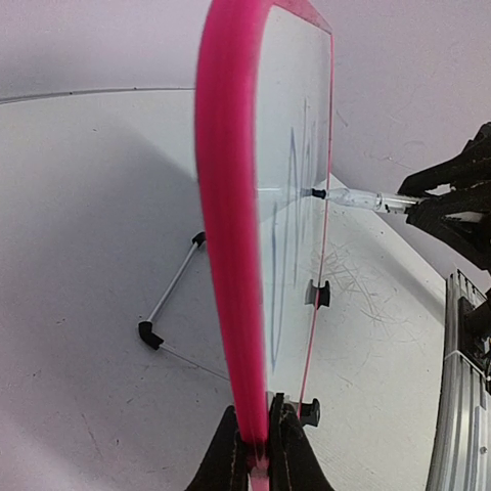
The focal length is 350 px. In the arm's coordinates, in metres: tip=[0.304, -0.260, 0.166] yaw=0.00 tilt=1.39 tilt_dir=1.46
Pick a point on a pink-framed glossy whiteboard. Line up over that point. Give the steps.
Pink-framed glossy whiteboard: pixel (240, 186)
Where the gripper would land: (141, 489)
Error right in the image ≈ -0.041 m, after correcting for the viewing angle (in raw pixels, the point is right of the landing spot)
Error up in the image ≈ -0.005 m, after correcting for the viewing angle (in raw pixels, the point is above the landing spot)
Image right, in the arm's axes = (cos(yaw), sin(yaw)) = (cos(0.00), sin(0.00)) = (1.000, 0.000)
Image up, in the arm's axes = (-sin(yaw), cos(yaw)) = (0.000, 1.000)
Move = error right × image right + error up × image up = -0.041 × (1.000, 0.000) + (-0.005) × (0.000, 1.000) = (-0.041, -0.005) m
New position = tip + move = (0.304, -0.260) + (-0.041, -0.005) = (0.263, -0.265) m
Distance to move = √((-0.041)² + (-0.005)²) = 0.041 m
Already lined up (within 0.02 m)? 0.041 ≥ 0.02, so no
